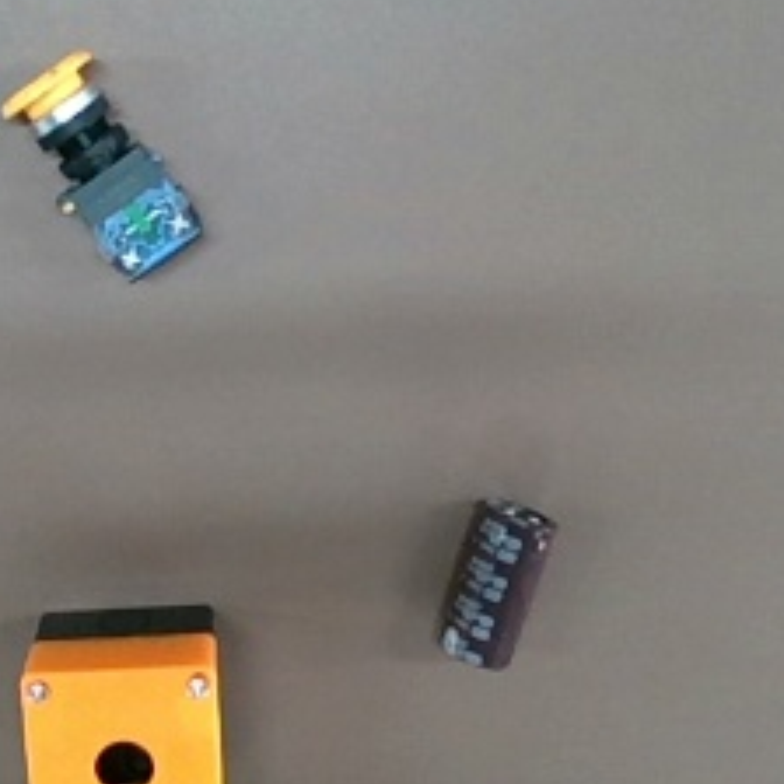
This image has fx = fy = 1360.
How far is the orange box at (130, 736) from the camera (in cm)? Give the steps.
True span: about 7.1 cm
Opposite edges: (24, 741), (217, 732)
Apparent span = sqrt((217 - 24)^2 + (741 - 732)^2) = 193 px
Depth = focal length * true span / apparent span = 1360 * 7.1 / 193 = 50.0 cm
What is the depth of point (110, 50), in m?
0.505
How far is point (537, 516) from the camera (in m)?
0.532
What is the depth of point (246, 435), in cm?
53.9
